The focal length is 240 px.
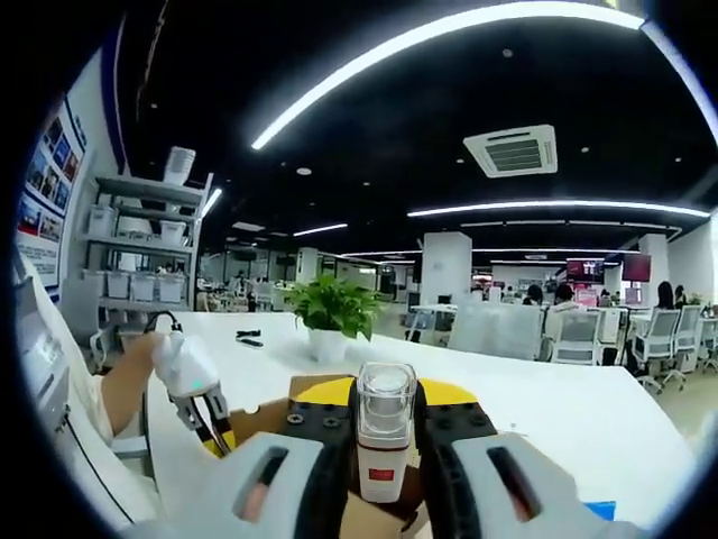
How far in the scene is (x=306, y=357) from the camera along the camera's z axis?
84.8cm

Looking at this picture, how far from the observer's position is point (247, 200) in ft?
13.460

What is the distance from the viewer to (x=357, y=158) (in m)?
2.851

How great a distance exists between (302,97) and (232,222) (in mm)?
4194

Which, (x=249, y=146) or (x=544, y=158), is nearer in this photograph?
(x=544, y=158)

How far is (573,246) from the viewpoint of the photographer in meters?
3.855

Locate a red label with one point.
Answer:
(381, 475)

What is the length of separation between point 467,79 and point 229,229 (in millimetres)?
5580

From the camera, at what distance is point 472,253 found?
5.117 metres

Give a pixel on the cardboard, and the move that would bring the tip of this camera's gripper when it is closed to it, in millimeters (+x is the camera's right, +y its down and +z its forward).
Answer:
(264, 418), offset (-202, 186, 177)

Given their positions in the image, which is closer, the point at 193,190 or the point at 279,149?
the point at 193,190

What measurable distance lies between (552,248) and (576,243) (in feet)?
2.124

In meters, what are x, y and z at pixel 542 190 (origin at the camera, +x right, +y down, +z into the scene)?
(2.394, -1.214, 2.696)

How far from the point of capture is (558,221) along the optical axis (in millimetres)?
3716

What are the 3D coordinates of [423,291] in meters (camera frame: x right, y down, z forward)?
(0.976, 0.393, 5.081)

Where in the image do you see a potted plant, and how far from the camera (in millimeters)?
(331, 309), 796 millimeters

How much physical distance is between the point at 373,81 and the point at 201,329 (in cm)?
223.0

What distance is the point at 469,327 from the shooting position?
1143 millimetres

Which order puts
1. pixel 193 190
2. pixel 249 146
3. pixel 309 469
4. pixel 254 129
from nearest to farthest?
pixel 309 469, pixel 193 190, pixel 254 129, pixel 249 146

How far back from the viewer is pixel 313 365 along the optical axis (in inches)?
30.33
